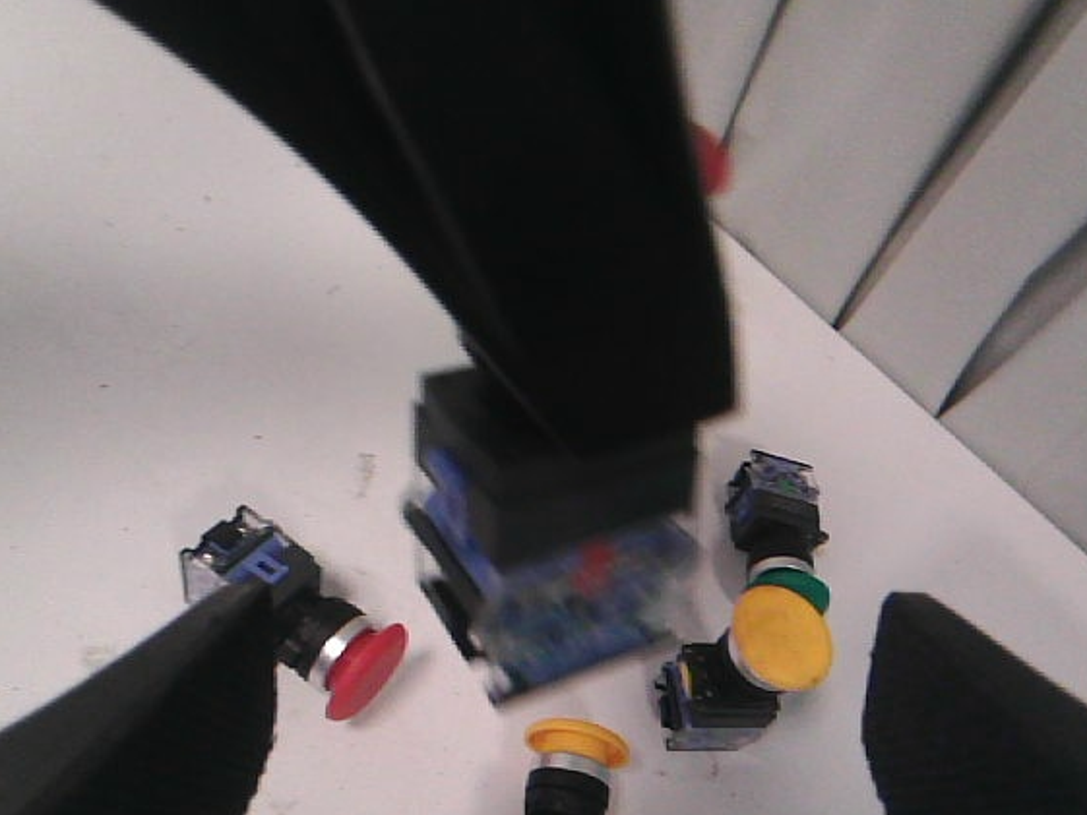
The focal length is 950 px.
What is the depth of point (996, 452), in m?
0.547
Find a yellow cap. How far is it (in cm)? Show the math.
Pixel: (783, 637)
Endpoints: (740, 598), (822, 680)
Apparent size = √((822 - 740)² + (680 - 598)²) = 116 px
True size ≈ 4.0 cm
Distance = focal length × true size / apparent size = 950 × 4.0 / 116 = 32.8 cm
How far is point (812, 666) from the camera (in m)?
0.338
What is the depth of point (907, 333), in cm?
55.2
